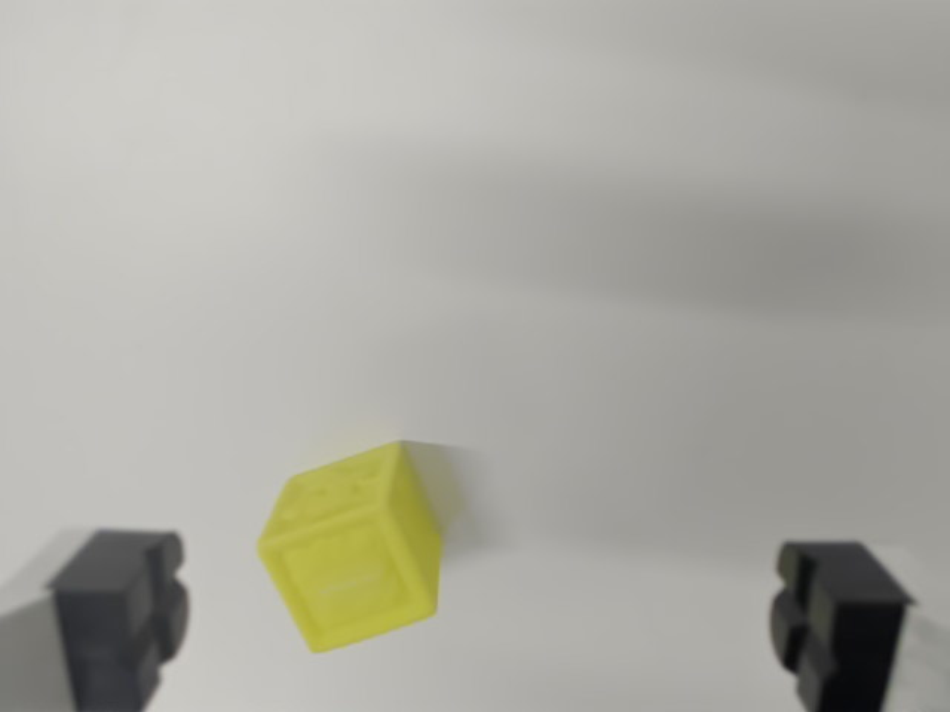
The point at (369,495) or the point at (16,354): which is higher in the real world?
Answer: The point at (369,495)
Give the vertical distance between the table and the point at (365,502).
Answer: Around 4.2 cm
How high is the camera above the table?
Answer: Around 30.0 cm
